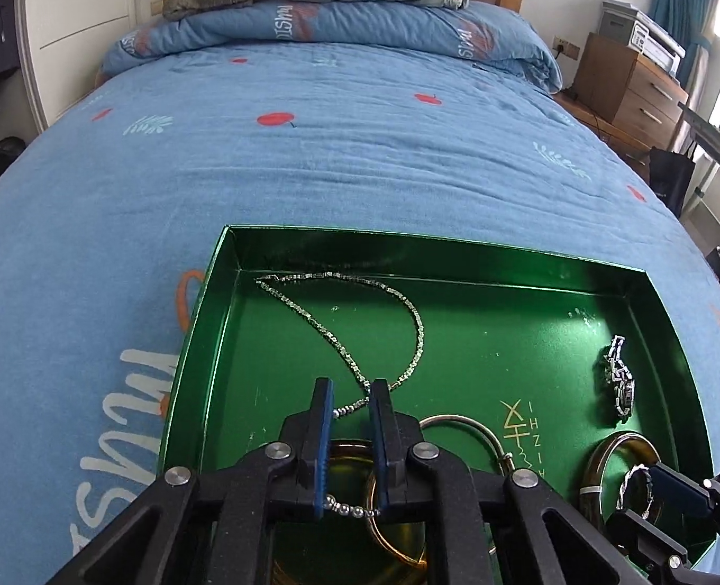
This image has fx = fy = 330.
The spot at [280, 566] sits 9.0 centimeters from the camera.
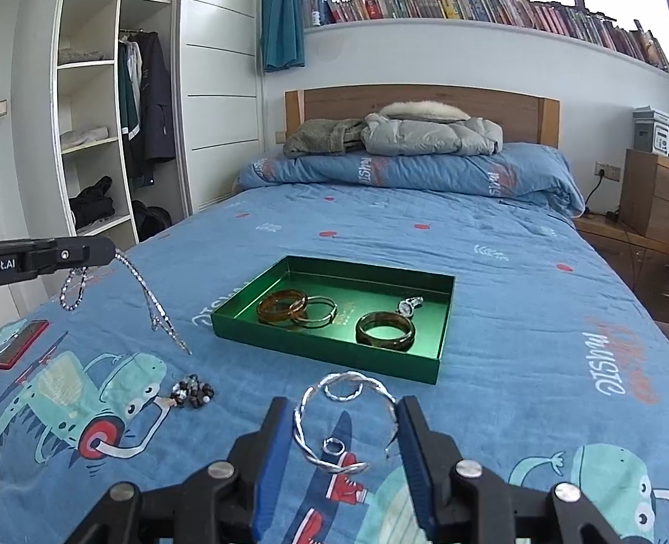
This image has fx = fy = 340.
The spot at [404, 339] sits 40.0 centimeters from the camera.
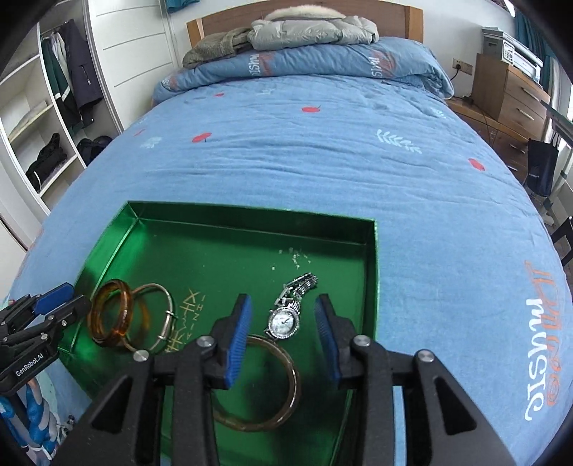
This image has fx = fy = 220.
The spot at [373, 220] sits 17.3 centimeters from the camera.
